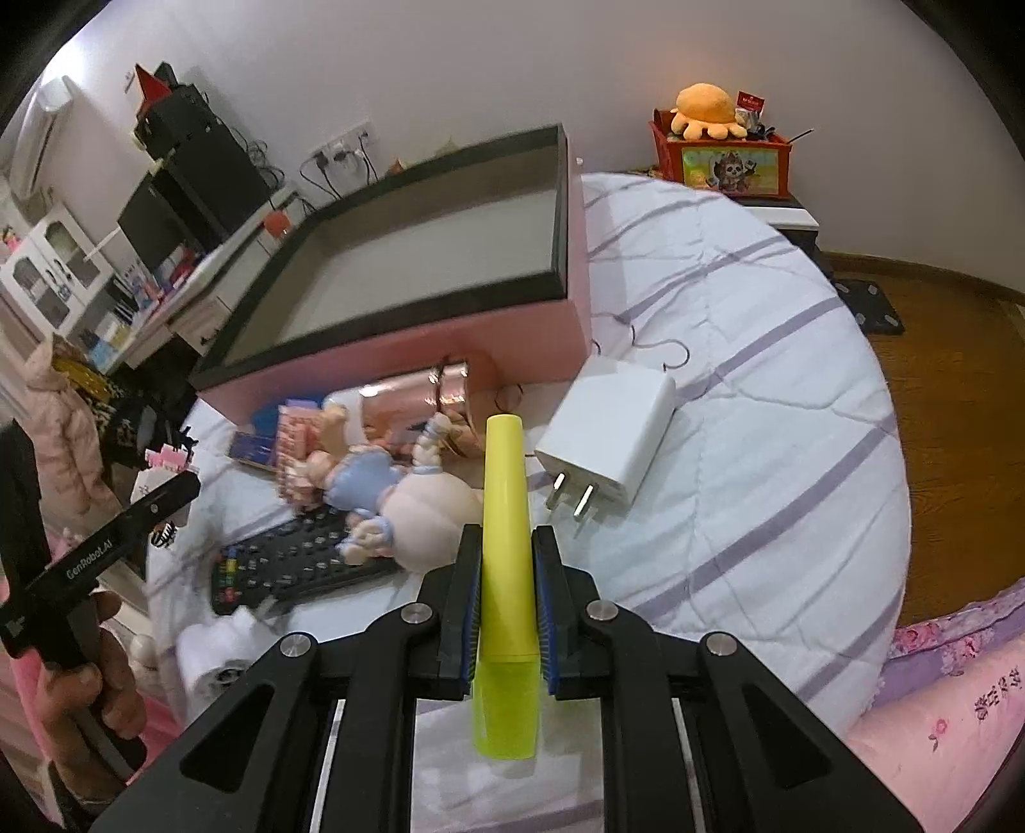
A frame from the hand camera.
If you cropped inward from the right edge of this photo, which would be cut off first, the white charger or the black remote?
The white charger

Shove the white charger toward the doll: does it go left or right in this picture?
Left

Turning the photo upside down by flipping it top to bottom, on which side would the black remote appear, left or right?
Left

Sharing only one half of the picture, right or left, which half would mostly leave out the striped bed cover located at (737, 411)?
Left

